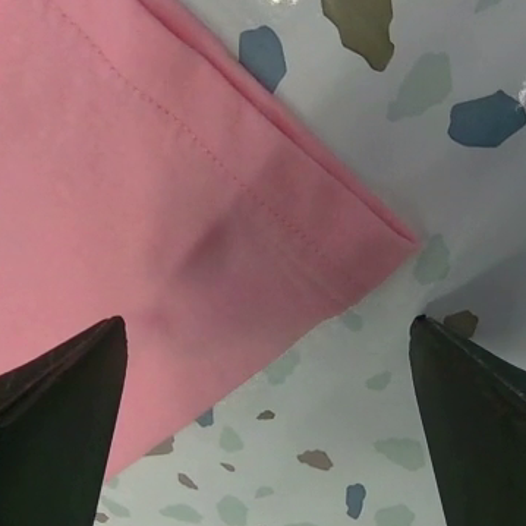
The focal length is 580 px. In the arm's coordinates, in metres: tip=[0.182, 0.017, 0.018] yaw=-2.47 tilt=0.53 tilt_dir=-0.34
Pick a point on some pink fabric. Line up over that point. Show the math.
Pink fabric: at (35, 156)
Spot straight below the gripper: (281, 311)
Error right in the image ≈ -0.070 m
Error up in the image ≈ 0.040 m
Image right, in the arm's axes = (cos(yaw), sin(yaw)) = (cos(-2.47), sin(-2.47)) = (-0.783, -0.622)
Image up, in the arm's axes = (-sin(yaw), cos(yaw)) = (0.622, -0.783)
Move = error right × image right + error up × image up = -0.070 × (-0.783, -0.622) + 0.040 × (0.622, -0.783) = (0.080, 0.012) m
Goal = tip + move = (0.182, 0.017) + (0.080, 0.012) = (0.262, 0.029) m
Length of the move = √(0.080² + 0.012²) = 0.081 m
Lined up before moving (within 0.02 m)? 0.081 ≥ 0.02, so no
